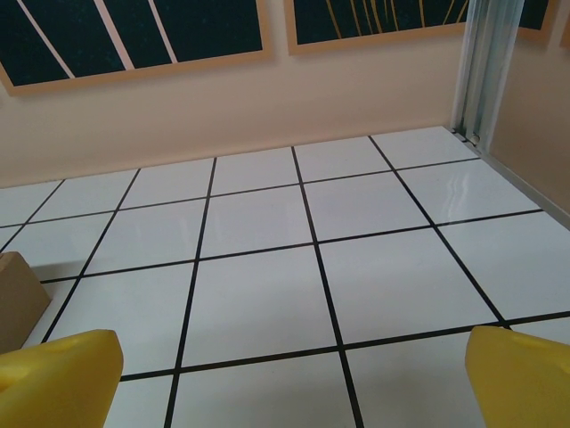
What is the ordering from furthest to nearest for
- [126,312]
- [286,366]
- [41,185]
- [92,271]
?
[41,185], [92,271], [126,312], [286,366]

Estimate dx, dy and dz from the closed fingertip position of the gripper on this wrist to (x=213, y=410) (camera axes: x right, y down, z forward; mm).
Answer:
(-41, 70, 96)

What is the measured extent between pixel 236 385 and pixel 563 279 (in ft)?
0.731

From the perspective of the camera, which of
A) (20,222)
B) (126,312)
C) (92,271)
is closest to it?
(126,312)

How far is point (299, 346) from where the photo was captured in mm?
215

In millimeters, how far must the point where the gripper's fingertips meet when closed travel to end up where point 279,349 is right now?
131

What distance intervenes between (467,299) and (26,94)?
52.4 cm

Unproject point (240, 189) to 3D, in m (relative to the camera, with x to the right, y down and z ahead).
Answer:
(-0.048, -0.030, 0.380)

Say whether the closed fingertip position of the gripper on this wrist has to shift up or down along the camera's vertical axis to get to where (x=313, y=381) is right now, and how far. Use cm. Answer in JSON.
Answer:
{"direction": "down", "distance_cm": 5.7}

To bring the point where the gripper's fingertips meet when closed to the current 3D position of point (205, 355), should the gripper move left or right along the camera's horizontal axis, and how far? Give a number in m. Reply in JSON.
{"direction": "left", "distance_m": 0.051}

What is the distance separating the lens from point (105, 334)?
88 millimetres

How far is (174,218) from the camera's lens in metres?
0.348

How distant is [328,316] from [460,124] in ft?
1.249

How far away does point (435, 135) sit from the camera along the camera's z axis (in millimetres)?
432

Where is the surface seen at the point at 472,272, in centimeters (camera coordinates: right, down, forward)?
(13.3, 3.9, 24.7)

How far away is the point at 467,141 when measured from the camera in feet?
1.352

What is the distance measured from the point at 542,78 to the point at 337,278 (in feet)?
1.050

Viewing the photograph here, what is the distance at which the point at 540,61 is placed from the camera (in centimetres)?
36.8

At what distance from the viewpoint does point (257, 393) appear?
0.194m

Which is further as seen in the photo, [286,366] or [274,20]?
[274,20]

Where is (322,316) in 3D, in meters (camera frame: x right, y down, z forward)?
(0.025, 0.065, 0.231)

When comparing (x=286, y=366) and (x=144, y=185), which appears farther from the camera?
(x=144, y=185)

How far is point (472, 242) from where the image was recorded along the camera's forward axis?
27.1 centimetres

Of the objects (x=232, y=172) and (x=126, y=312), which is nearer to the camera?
(x=126, y=312)

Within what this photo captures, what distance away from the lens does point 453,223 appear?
293 mm

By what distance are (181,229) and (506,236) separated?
277 millimetres

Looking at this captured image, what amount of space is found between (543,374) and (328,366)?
0.489 ft
